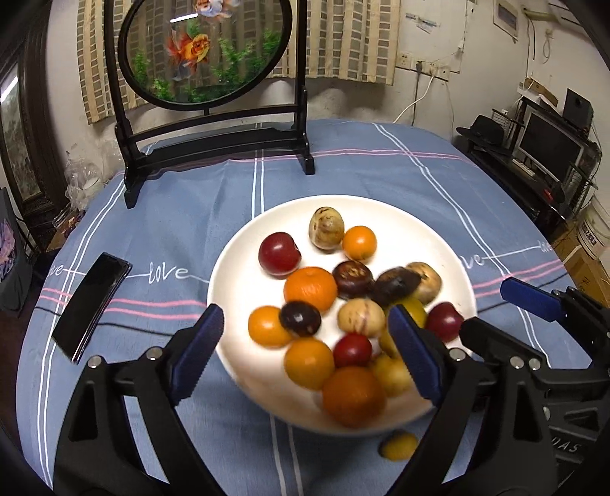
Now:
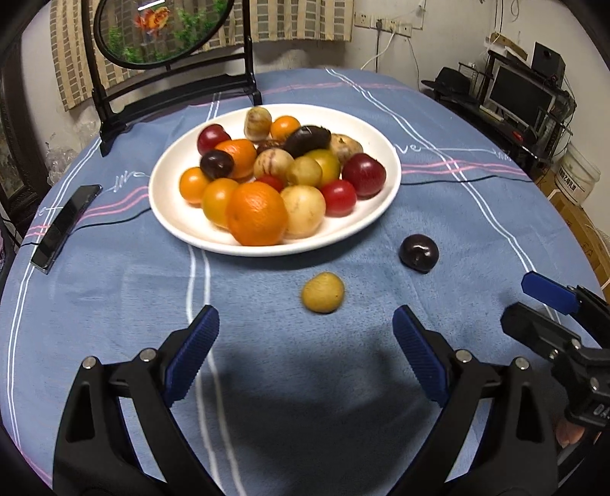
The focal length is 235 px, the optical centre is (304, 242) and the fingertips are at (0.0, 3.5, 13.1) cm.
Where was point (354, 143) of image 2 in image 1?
[436, 279]
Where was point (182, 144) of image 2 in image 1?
[237, 245]
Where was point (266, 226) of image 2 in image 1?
[365, 414]
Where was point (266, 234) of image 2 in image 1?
[363, 419]
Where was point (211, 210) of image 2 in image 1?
[295, 373]
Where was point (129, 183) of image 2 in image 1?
[168, 282]
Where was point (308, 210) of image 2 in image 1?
[402, 388]
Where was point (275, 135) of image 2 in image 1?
[350, 251]
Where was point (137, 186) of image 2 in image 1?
[182, 296]
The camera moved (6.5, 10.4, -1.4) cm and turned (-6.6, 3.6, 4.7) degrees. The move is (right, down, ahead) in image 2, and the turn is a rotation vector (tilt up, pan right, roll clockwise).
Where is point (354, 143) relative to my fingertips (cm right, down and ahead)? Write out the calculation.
Same point in image 1: (436, 279)
Lens distortion: too large to triangulate
Estimated depth ≈ 22.3 cm
Right of the camera ≈ 5.2 cm
Down from the camera ≈ -10.1 cm
From the fingertips = (right, down, depth) - fingertips = (5.2, -10.1, 22.3) - (0.0, 3.5, 13.1) = (5.2, -13.6, 9.2) cm
Would closing now pinch that exact spot? no
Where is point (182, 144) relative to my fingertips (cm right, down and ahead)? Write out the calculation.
Same point in image 1: (237, 245)
Lens distortion: too large to triangulate
Estimated depth ≈ 24.0 cm
Right of the camera ≈ -14.9 cm
Down from the camera ≈ -11.8 cm
From the fingertips = (right, down, depth) - fingertips = (-14.9, -11.8, 24.0) - (0.0, 3.5, 13.1) = (-14.9, -15.3, 10.9) cm
Would closing now pinch that exact spot? no
